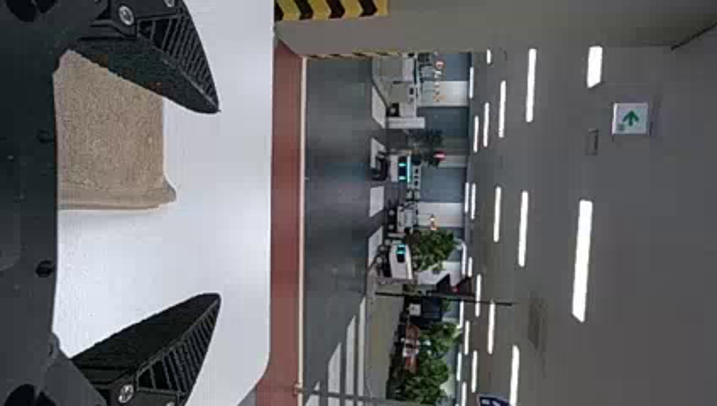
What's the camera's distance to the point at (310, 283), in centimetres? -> 360.9 centimetres
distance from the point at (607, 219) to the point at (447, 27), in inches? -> 92.0 inches
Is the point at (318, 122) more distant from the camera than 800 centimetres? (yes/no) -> No
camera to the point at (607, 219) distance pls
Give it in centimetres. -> 331.4 centimetres
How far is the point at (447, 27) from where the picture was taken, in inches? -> 90.9 inches
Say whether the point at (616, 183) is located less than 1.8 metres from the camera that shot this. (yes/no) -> No
